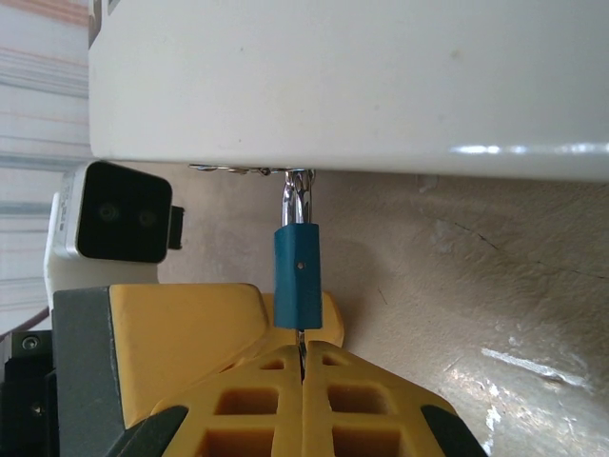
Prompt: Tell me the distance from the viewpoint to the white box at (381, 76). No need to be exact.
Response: Estimated at 0.06 m.

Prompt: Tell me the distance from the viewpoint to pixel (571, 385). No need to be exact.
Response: Estimated at 0.09 m.

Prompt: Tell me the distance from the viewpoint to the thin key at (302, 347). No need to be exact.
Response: Estimated at 0.09 m.

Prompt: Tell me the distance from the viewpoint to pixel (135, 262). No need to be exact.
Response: Estimated at 0.15 m.

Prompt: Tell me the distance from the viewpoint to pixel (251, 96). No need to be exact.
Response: Estimated at 0.08 m.

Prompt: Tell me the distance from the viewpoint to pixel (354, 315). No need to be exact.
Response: Estimated at 0.15 m.

